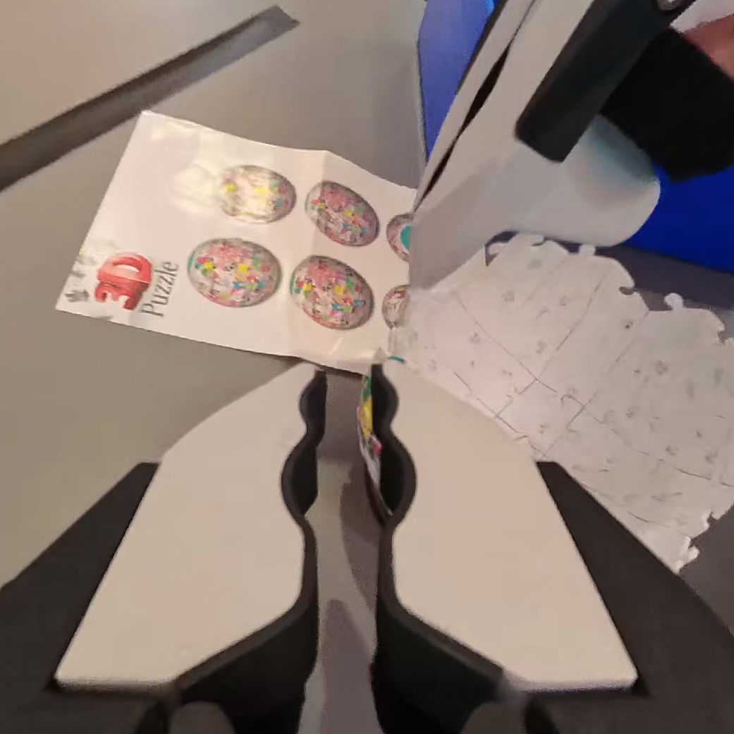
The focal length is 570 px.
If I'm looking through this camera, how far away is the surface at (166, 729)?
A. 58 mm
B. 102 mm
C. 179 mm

A. 58 mm

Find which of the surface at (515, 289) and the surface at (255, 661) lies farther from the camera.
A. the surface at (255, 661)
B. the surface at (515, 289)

B. the surface at (515, 289)

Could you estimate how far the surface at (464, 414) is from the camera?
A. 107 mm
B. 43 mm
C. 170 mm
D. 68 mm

A. 107 mm

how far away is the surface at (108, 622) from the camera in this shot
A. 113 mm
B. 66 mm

B. 66 mm

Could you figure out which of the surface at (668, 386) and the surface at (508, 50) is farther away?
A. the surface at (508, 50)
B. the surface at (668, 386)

B. the surface at (668, 386)

